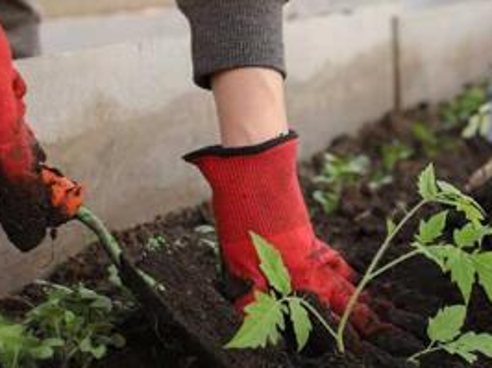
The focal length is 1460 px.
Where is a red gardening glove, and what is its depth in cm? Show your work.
Location: (282, 226)
Edge pixels: (211, 147), (402, 348)
Size in the image = √((402 − 211)² + (348 − 147)²) = 277 px
Real size ≈ 15.8 cm
Depth = focal length × real size / size in the image = 1460 × 15.8 / 277 = 83.3 cm
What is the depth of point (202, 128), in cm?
104.5
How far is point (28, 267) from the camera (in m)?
0.90
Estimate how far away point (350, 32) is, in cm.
123.1
